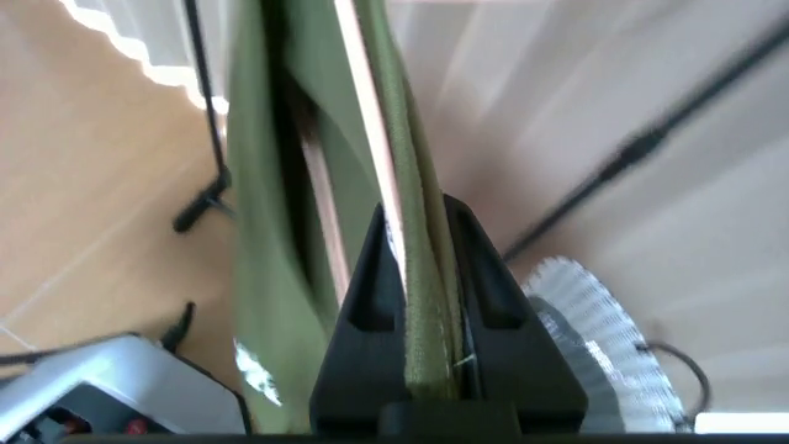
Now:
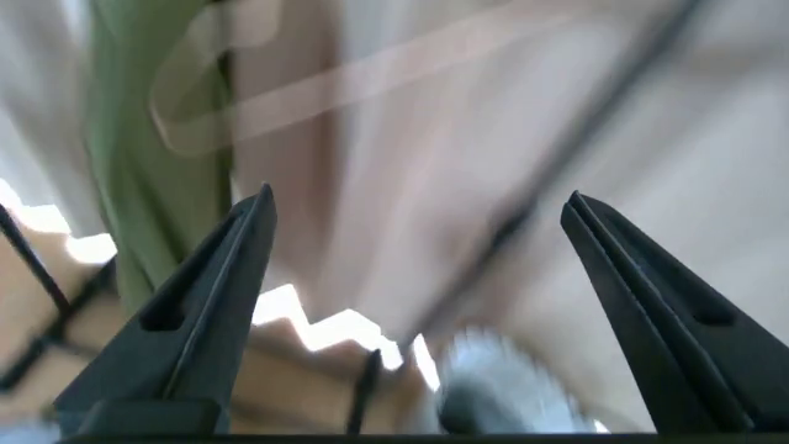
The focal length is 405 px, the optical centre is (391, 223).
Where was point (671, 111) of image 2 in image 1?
out of view
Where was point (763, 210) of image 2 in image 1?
out of view
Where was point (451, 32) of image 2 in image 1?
out of view
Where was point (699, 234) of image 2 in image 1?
out of view
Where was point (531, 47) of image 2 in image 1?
out of view
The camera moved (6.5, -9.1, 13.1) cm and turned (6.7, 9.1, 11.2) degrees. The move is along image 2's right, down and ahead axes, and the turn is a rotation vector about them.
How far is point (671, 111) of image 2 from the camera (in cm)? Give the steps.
In image 1: out of view, so can't triangulate
Depth by eye ≈ 50.9 cm
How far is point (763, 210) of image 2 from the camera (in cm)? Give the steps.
In image 1: out of view, so can't triangulate
Depth by eye ≈ 61.1 cm
